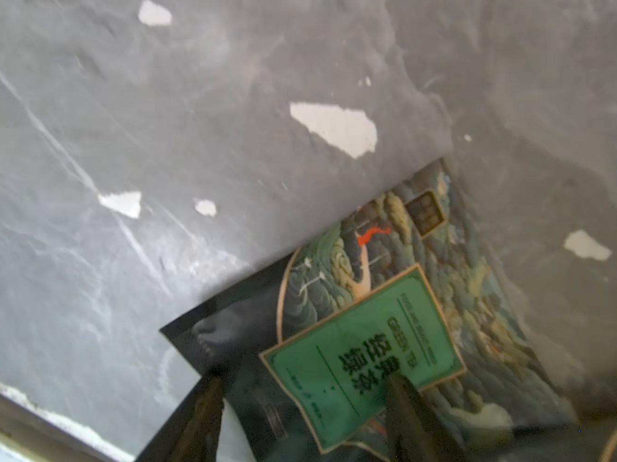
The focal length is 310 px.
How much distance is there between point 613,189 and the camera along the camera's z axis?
3.56 inches

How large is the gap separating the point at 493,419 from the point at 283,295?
0.070 meters

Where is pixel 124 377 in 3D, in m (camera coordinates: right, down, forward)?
(-0.063, 0.046, 0.107)

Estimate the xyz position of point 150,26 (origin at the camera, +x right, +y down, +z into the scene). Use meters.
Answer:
(-0.048, -0.058, 0.091)

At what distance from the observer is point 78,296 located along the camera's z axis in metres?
0.104

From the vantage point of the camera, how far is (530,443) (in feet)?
0.316

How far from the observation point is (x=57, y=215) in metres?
0.101

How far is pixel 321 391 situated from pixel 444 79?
9.1 cm

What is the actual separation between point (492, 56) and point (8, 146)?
15.2 cm

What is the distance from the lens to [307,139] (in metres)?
0.093

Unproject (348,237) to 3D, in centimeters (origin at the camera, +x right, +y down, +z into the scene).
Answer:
(1.2, 0.2, 9.2)

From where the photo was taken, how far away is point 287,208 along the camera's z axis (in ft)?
0.314

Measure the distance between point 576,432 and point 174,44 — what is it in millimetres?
158

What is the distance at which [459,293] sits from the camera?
9.4 cm

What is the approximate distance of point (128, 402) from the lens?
0.108 m

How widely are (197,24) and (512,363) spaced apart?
13.2cm

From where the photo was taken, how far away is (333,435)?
0.098 metres

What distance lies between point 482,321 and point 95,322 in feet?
0.405
